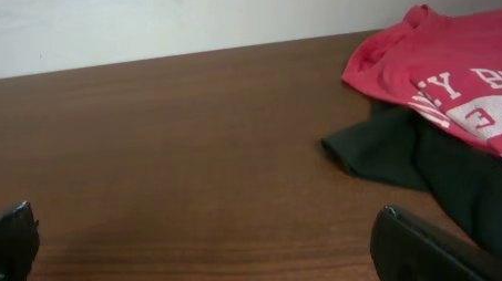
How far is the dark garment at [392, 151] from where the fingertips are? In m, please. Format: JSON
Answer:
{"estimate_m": 0.300}
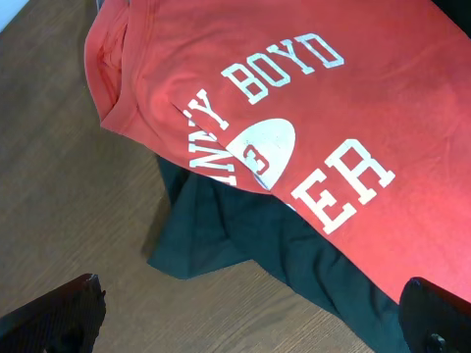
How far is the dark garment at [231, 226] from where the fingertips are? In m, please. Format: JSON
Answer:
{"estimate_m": 0.212}
